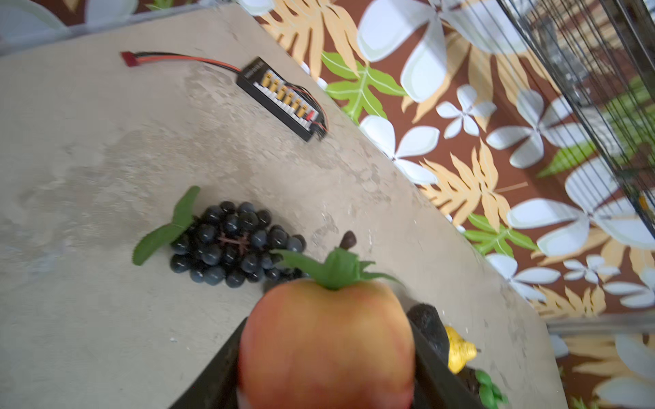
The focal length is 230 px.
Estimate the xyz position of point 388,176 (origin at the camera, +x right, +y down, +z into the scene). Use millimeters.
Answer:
(134, -53, 495)

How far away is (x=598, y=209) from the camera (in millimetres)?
472

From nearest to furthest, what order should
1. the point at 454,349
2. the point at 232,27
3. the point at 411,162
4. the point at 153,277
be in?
the point at 153,277, the point at 454,349, the point at 232,27, the point at 411,162

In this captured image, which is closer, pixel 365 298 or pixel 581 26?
pixel 365 298

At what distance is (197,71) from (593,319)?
110.2cm

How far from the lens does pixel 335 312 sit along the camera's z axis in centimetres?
6.5

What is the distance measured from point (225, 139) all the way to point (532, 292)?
89.2 cm

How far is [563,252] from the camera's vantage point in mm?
561

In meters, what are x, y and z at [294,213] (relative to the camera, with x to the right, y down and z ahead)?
(-0.044, 0.015, 0.317)

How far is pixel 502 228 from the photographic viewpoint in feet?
1.900

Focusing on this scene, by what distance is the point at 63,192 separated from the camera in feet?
0.631

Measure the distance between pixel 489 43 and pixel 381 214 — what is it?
0.316 m

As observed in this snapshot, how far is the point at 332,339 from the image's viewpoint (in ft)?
0.197

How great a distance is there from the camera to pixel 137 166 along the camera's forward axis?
0.758 ft

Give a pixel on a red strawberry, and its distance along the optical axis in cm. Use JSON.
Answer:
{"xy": [326, 340], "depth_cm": 6.0}

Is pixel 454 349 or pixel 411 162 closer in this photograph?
pixel 454 349

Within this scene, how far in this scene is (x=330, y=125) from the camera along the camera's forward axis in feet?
1.466

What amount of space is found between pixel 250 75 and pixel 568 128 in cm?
55.0
